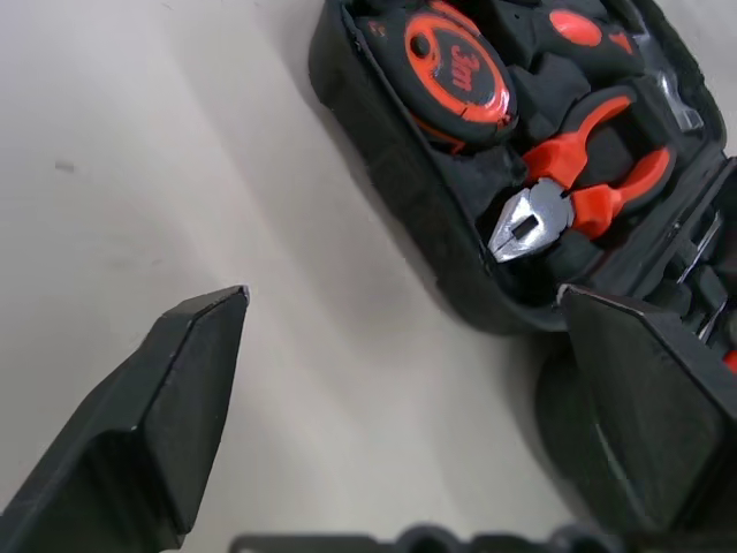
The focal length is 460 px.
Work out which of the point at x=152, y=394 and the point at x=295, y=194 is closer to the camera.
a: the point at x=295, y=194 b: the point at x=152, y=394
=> b
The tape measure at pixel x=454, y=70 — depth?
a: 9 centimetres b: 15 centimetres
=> b
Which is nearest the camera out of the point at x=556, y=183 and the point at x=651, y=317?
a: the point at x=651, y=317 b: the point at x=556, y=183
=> a
